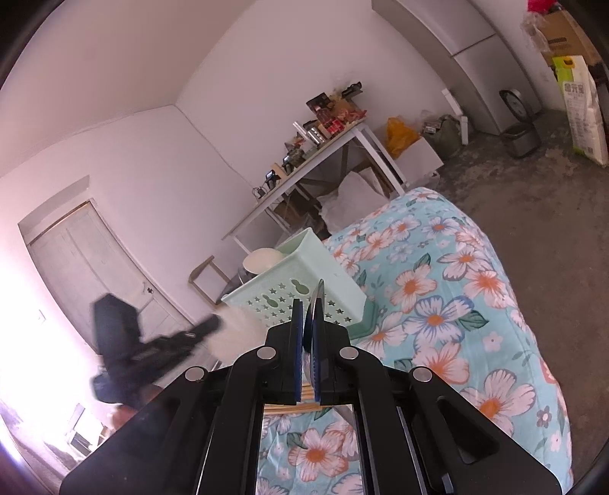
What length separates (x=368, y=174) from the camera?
5.524 feet

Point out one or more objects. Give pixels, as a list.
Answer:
- white spoon (237, 329)
- thin metal utensil (309, 327)

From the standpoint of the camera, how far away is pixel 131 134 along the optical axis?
5.827 feet

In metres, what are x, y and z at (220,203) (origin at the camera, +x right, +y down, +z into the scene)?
(-1.001, -0.516, 2.419)

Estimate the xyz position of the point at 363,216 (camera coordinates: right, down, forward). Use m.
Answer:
(0.398, -0.256, 1.735)

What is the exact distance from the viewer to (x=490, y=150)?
1.273 meters

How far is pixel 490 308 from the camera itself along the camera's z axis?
0.166 m

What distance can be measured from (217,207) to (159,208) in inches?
26.28

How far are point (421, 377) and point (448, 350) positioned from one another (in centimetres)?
15.0

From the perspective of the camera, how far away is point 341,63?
173.1 centimetres

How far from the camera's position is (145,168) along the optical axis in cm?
184.7

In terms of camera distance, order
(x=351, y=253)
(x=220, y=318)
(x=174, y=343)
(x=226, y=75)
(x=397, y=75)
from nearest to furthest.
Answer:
(x=174, y=343)
(x=220, y=318)
(x=351, y=253)
(x=397, y=75)
(x=226, y=75)

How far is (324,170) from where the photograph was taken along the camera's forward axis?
88.30 inches

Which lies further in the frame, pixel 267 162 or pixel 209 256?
pixel 267 162

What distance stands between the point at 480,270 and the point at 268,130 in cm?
260.9

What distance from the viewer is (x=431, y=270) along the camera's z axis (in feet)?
0.866

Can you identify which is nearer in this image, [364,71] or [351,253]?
[351,253]

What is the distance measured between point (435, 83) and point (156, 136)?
302.8cm
